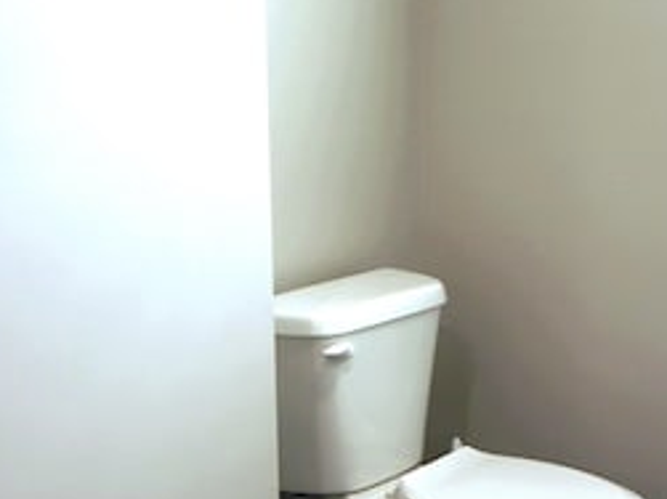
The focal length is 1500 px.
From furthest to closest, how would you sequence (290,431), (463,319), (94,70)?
(463,319), (290,431), (94,70)

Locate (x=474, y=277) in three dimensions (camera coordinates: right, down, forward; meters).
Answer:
(0.30, 0.06, 3.17)

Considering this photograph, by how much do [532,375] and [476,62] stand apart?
0.66 meters

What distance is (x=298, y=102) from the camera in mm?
2848

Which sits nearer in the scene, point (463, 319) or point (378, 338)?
point (378, 338)

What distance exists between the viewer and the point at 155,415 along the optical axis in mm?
2166

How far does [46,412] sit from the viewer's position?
199 cm

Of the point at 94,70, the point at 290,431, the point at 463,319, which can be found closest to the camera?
the point at 94,70

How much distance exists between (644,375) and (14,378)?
4.76 ft

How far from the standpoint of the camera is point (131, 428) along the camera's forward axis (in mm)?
2126

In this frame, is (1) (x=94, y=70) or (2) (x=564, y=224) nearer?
(1) (x=94, y=70)

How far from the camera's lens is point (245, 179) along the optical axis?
2275 mm

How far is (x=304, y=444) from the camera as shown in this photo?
2.69m

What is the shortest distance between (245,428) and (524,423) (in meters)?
0.98

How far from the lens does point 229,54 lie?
2218 millimetres

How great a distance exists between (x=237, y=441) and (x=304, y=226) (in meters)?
0.66

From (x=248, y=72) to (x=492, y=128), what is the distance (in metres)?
0.95

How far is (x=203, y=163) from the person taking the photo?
2198 millimetres

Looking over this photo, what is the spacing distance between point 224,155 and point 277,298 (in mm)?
542

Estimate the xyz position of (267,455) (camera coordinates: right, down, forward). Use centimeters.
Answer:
(-11, 33, 240)

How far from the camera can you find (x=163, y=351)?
217 cm

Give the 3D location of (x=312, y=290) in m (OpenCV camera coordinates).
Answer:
(-0.04, 0.08, 2.77)
